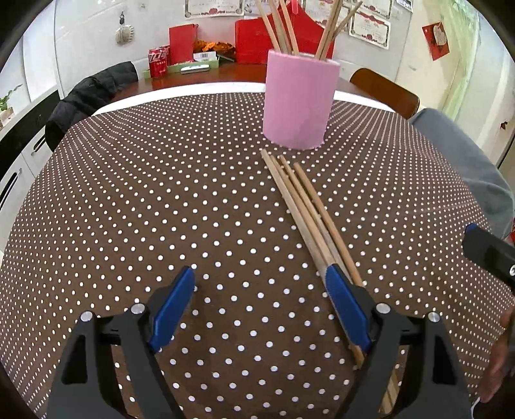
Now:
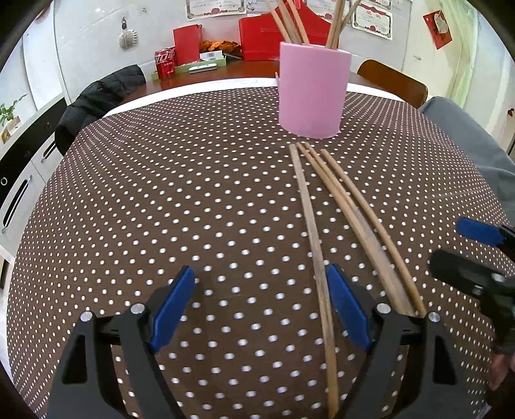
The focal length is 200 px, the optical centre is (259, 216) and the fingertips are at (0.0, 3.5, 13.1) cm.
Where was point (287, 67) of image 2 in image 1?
[273, 75]
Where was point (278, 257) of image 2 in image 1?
[274, 267]
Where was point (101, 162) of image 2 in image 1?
[87, 163]
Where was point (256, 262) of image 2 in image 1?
[253, 272]
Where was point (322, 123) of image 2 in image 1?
[305, 133]
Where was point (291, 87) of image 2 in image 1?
[276, 95]
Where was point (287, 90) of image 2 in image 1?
[272, 99]
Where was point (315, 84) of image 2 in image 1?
[299, 95]
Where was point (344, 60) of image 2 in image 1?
[331, 71]
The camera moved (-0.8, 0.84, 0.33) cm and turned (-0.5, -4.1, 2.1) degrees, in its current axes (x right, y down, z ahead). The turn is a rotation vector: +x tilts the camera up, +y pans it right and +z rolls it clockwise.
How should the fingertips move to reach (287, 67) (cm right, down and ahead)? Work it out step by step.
Same point in image 1: (273, 75)
Lens distortion: too large to triangulate
Estimated depth ≈ 16.8 cm
Right of the camera ≈ 3.0 cm
Down from the camera ≈ -16.0 cm
Offset = (right, down, depth) − fingertips = (3.0, -16.0, 16.8) − (0.0, 3.5, 13.1) = (3.0, -19.5, 3.7) cm
Would the fingertips close on that exact spot? no
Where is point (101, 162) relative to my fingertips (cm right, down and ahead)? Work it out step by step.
Same point in image 1: (87, 163)
Lens distortion: too large to triangulate
Estimated depth ≈ 20.6 cm
Right of the camera ≈ -22.2 cm
Down from the camera ≈ -7.6 cm
Offset = (right, down, depth) − fingertips = (-22.2, -7.6, 20.6) − (0.0, 3.5, 13.1) = (-22.2, -11.1, 7.5) cm
Would the fingertips close on that exact spot? no
